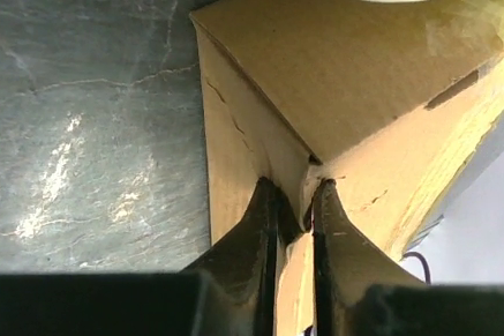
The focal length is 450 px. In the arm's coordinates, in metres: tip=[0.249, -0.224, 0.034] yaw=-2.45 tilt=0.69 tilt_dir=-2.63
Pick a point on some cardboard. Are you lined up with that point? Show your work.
Cardboard: at (374, 96)
Where the gripper would land if lowered vertically: (241, 136)
Error right in the image ≈ 0.011 m
Error up in the image ≈ 0.057 m
Image right, in the arm's axes = (cos(yaw), sin(yaw)) = (cos(-2.45), sin(-2.45)) = (-0.770, -0.638)
Image up, in the arm's axes = (-sin(yaw), cos(yaw)) = (0.638, -0.770)
Move = error right * image right + error up * image up = 0.011 * (-0.770, -0.638) + 0.057 * (0.638, -0.770) = (0.028, -0.051) m
Target = tip + move = (0.249, -0.224) + (0.028, -0.051) = (0.277, -0.275) m
Length of the move = sqrt(0.028^2 + (-0.051)^2) = 0.058 m
Lined up (within 0.02 m)? 0.058 >= 0.02, so no
